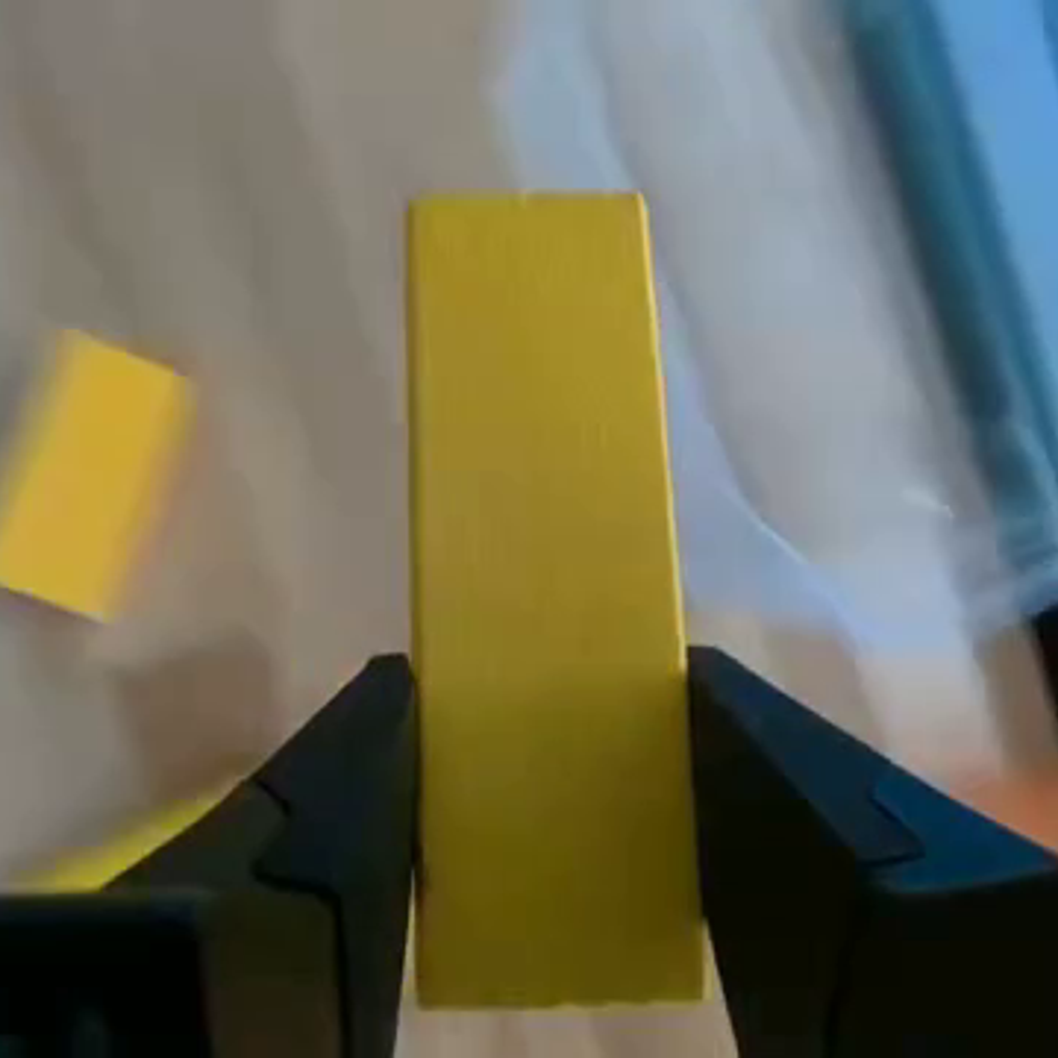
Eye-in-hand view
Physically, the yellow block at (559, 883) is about 8.6 cm in length.
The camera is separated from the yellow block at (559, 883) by 9.1 cm.
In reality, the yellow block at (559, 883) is 2.7 cm wide.
